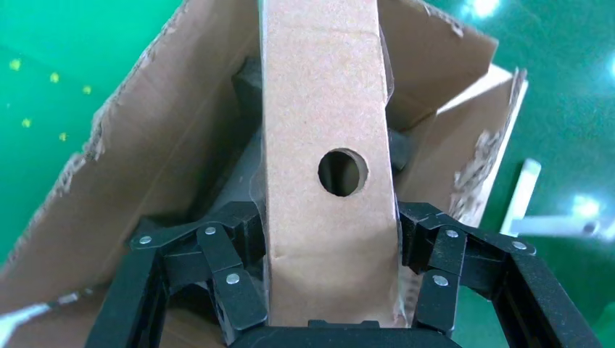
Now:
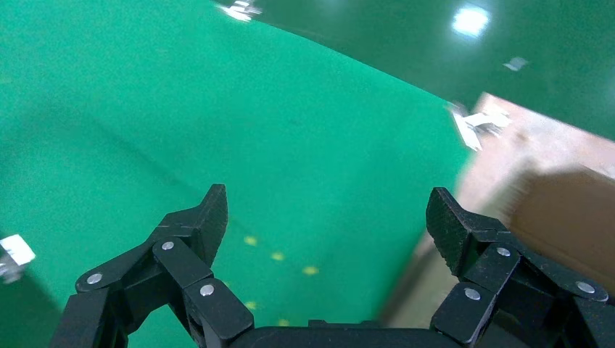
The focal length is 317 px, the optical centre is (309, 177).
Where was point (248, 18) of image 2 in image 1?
out of view
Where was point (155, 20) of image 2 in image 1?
out of view
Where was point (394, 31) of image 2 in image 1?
out of view
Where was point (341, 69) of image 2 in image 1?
out of view
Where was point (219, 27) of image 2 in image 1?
out of view
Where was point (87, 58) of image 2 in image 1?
out of view
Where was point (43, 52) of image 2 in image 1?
out of view
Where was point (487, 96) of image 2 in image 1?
out of view
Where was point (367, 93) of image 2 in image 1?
out of view
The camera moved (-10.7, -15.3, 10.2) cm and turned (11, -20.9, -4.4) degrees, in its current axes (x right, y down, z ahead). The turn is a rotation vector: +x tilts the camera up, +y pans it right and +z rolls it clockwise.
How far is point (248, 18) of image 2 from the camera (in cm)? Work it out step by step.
Same point in image 1: out of view, so can't triangulate
Depth by eye ~ 64.8 cm
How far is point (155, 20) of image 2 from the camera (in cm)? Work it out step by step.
Same point in image 1: out of view, so can't triangulate
Depth by eye ~ 69.0 cm
